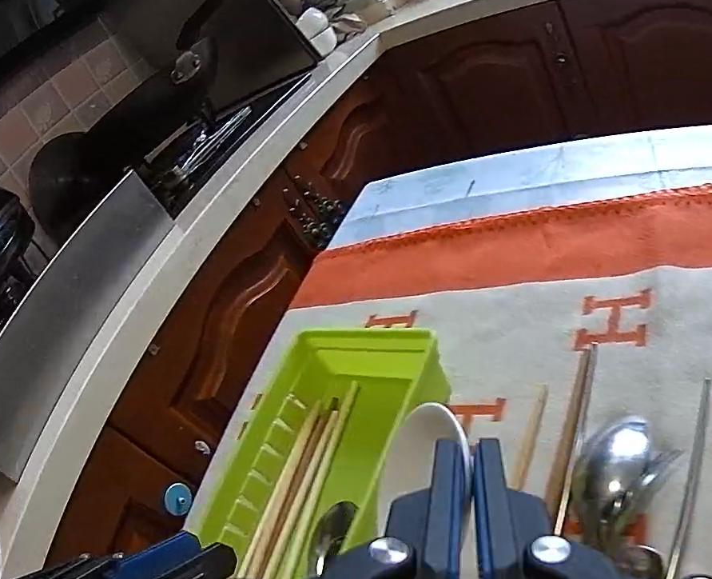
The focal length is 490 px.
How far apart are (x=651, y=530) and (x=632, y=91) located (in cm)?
82.5

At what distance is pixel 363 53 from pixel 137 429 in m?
0.708

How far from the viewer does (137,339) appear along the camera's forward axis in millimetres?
456

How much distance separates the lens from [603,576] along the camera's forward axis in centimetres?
6.1

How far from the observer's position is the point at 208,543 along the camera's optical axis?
0.274 meters

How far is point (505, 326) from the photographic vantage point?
320 mm

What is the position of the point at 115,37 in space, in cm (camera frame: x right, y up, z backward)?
(-61.9, 60.7, -97.8)

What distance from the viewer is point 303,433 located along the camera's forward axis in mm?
339

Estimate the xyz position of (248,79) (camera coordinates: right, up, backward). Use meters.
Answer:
(-0.246, 0.444, -0.966)

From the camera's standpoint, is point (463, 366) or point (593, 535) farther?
point (463, 366)

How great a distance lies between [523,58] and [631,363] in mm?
735

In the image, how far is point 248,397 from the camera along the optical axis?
1.377ft

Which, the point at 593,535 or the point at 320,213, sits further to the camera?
the point at 320,213

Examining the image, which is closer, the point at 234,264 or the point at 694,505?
the point at 694,505

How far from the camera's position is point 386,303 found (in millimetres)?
405

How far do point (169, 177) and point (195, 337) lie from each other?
25.2cm

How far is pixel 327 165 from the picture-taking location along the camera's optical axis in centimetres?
75.7

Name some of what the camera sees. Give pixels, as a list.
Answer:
- white ceramic spoon [434,431]
